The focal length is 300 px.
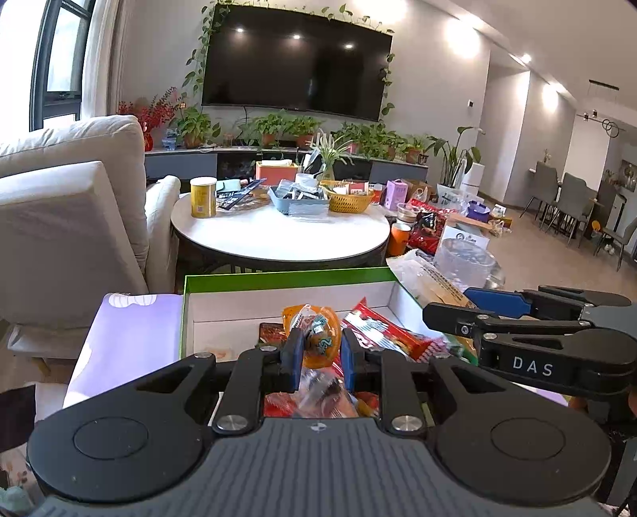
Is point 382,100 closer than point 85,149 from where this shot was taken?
No

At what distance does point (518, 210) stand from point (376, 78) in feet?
9.93

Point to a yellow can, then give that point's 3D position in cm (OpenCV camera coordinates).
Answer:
(203,196), at (-35.7, -21.8, 85.8)

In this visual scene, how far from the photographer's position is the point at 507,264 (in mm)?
2088

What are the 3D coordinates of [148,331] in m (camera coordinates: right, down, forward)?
(-0.205, 0.077, 0.313)

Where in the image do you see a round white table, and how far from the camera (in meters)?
(278,235), 0.836 meters

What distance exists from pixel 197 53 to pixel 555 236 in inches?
184.76

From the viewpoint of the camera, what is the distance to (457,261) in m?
0.39

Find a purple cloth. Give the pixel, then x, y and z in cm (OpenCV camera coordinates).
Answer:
(127,338), at (-22.7, 8.5, 29.5)

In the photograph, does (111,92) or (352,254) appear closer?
(352,254)

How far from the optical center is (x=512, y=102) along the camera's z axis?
2.97m

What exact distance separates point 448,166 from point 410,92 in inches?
35.21

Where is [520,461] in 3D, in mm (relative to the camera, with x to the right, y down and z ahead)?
(41, 40, 40)

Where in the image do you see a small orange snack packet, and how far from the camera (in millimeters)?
[318,338], 146 millimeters

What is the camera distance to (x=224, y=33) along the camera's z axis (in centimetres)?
172.4

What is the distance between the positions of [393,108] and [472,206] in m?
1.19

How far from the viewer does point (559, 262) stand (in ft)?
7.77

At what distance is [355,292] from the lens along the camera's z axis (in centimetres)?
39.3

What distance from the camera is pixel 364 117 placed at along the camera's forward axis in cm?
247.6

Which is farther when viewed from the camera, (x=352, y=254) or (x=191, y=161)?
(x=191, y=161)

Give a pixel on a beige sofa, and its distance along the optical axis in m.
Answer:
(67, 222), 0.347 m

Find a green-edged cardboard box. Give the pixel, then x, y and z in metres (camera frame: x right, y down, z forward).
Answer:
(278, 280), at (-0.047, 0.016, 0.348)

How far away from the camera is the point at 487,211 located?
2393 mm
